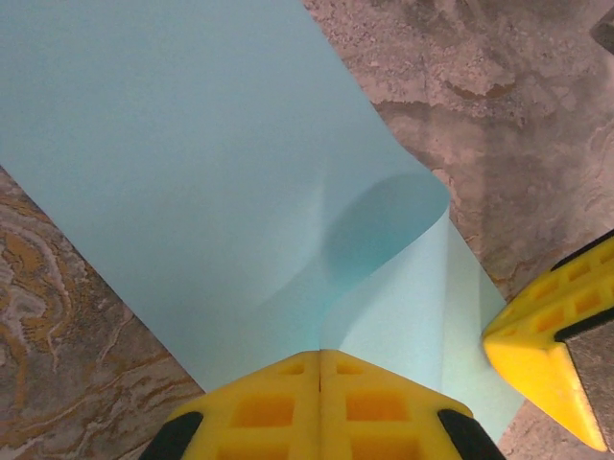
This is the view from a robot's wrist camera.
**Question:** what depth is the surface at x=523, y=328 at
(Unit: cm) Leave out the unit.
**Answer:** 11.9

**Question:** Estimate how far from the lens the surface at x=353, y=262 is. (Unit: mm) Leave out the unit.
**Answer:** 121

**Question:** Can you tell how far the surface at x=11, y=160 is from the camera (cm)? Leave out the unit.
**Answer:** 8.8

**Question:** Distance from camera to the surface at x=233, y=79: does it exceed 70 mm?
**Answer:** Yes

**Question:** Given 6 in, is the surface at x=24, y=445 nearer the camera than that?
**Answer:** Yes

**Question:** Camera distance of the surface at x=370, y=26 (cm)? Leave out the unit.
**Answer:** 13.4

